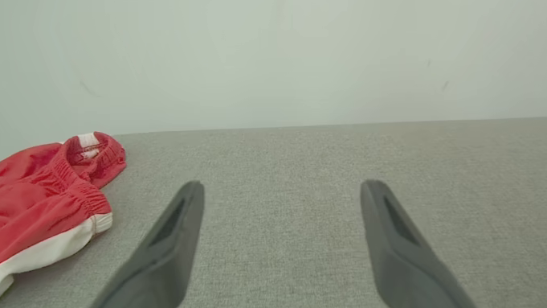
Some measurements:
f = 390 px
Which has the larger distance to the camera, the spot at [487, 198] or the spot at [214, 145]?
the spot at [214, 145]

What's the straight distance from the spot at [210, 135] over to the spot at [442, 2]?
16.0 inches

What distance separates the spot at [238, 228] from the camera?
11.8 inches

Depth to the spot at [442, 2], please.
23.5 inches

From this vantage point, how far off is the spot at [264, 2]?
23.4 inches

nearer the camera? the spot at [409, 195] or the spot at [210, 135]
the spot at [409, 195]

